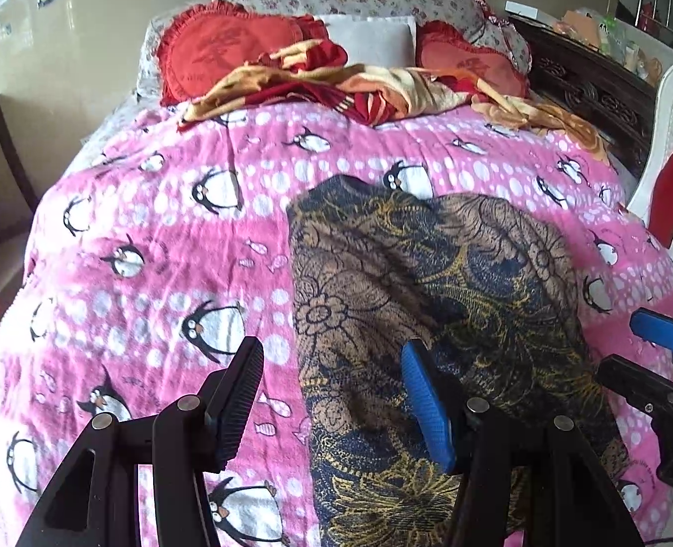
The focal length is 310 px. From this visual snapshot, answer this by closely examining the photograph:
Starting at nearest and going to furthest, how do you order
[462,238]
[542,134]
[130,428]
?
1. [130,428]
2. [462,238]
3. [542,134]

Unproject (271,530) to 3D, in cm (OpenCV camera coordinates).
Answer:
(-3.9, 15.7, 13.7)

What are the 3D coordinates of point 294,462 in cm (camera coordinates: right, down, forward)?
(-2.6, 11.9, 16.6)

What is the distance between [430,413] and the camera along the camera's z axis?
0.270 feet

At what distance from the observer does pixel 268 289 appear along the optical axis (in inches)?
9.57

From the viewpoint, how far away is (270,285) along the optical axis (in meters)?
0.246

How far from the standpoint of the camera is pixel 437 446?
0.237ft

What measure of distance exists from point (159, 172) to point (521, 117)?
20.65 inches

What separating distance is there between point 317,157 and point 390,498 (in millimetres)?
284

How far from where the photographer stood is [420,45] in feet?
2.325

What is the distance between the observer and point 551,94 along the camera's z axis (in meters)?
0.910

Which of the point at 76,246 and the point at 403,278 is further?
the point at 76,246

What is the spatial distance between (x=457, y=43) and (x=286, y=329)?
1001 mm

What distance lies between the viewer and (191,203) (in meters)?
0.272

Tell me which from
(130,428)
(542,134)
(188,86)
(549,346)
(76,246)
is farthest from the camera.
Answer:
(188,86)

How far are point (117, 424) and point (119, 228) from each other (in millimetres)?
262

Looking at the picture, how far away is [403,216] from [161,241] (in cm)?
21.6

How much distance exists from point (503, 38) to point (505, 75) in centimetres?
27.1

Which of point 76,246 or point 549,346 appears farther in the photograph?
point 76,246

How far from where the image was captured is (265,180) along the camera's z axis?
27.9cm

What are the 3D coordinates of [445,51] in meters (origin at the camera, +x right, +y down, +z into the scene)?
(0.330, -0.665, 0.706)

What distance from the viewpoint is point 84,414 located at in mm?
151

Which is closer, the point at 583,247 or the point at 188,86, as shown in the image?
the point at 583,247
